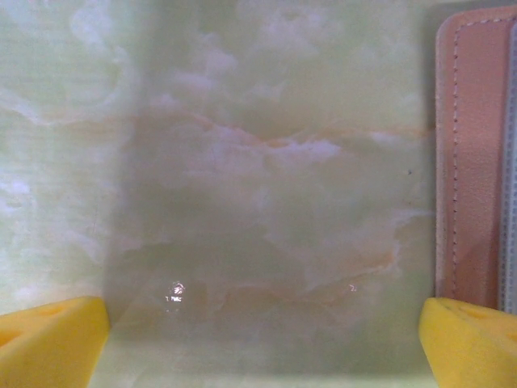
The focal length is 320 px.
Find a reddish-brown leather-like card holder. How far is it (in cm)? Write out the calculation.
Pixel: (472, 42)
Endpoints: (437, 152), (502, 156)
Span in the image = √((502 - 437)² + (156 - 152)²) = 65 px
Real span ≈ 1.7 cm
Distance from the camera = focal length · real span / span in the image = 320 · 1.7 / 65 = 8.4 cm
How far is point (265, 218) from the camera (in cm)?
8.8
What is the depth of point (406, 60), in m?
0.081
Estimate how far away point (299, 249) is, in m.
0.090
